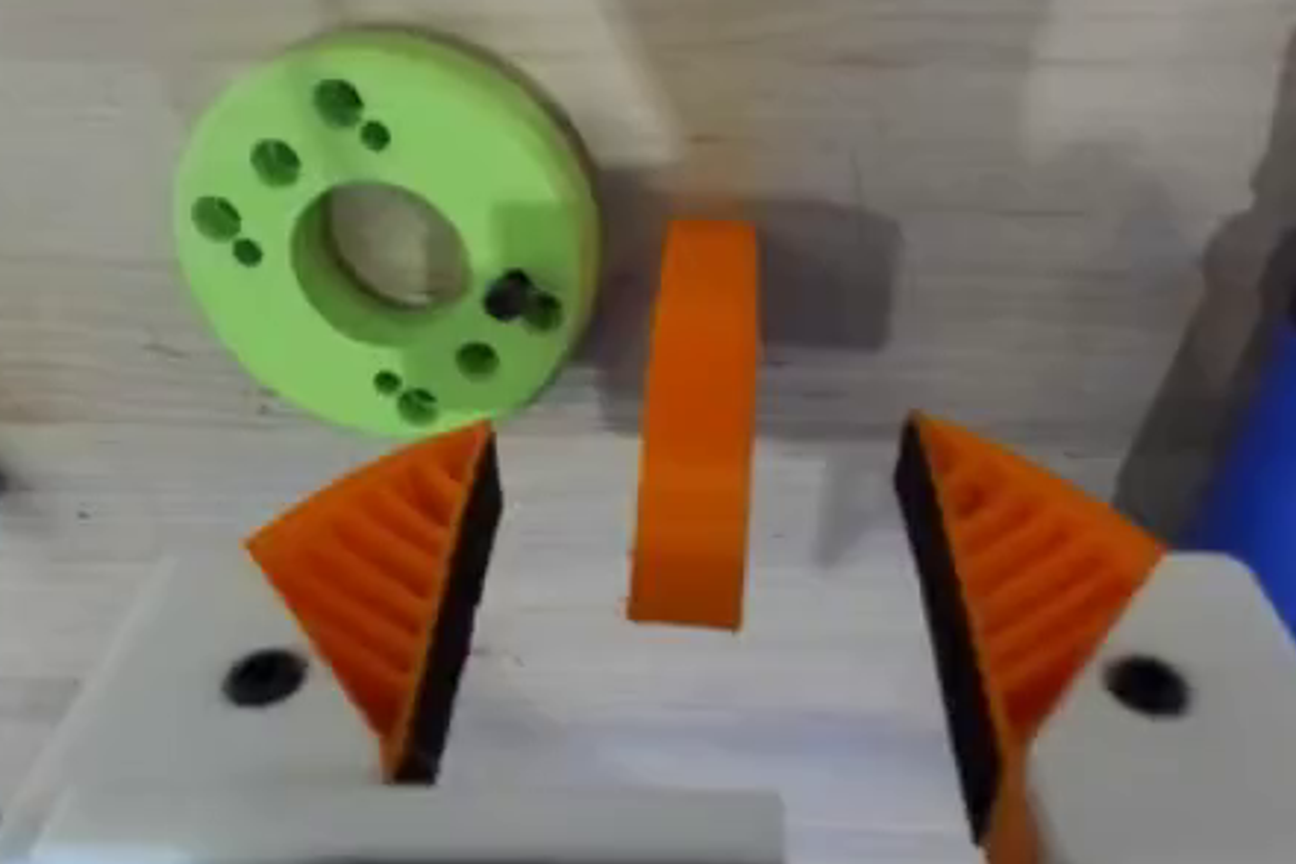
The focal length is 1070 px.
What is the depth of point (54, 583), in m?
0.30
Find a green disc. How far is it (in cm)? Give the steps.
Location: (377, 107)
Endpoints: (177, 233), (598, 233)
Apparent span = 598 − 177 = 421 px
Real span ≈ 8.8 cm
Distance = focal length × real span / apparent span = 1070 × 8.8 / 421 = 22.4 cm
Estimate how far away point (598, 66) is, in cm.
22.2
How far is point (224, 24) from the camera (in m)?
0.22
